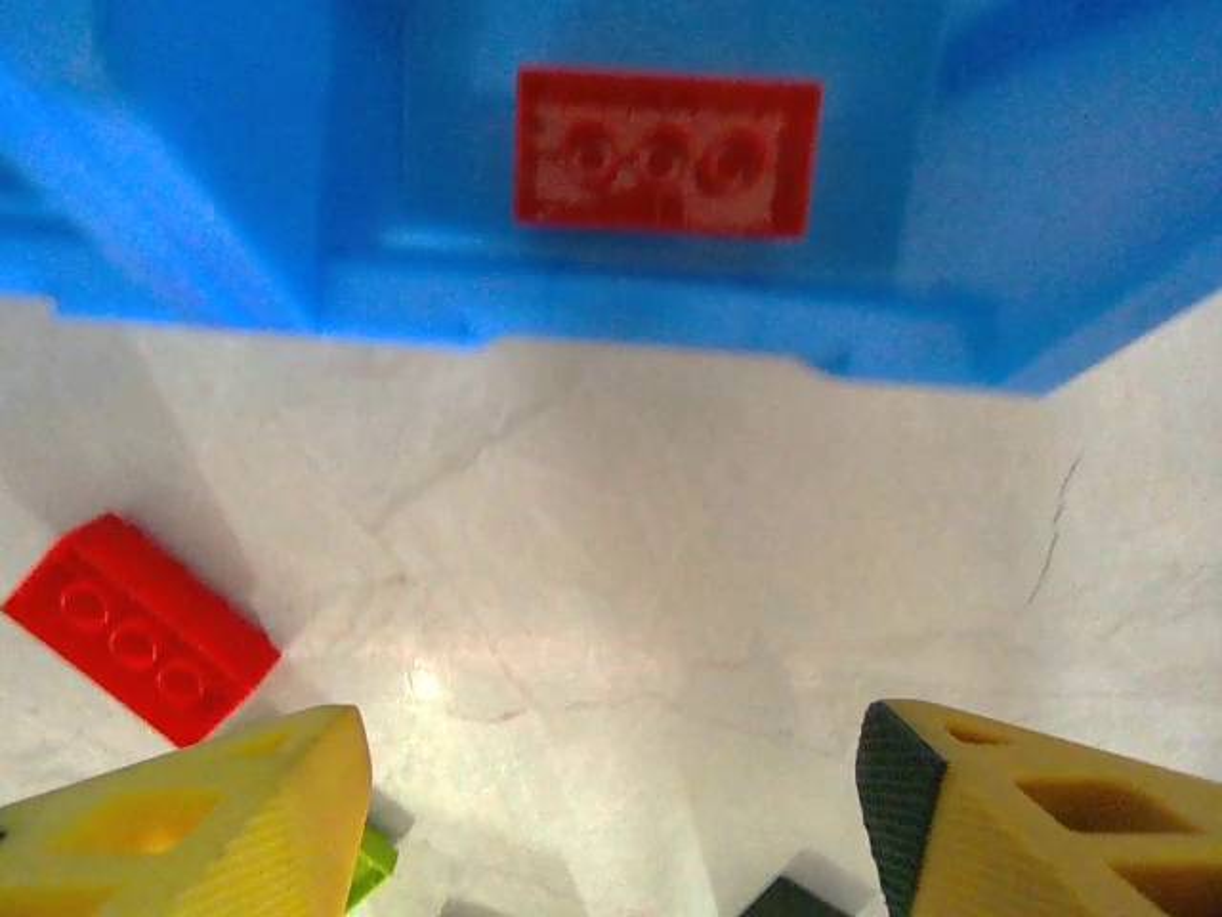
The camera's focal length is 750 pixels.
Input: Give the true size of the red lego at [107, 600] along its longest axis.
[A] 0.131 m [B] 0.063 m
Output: B
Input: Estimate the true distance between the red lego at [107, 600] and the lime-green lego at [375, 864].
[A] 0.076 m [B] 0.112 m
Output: B
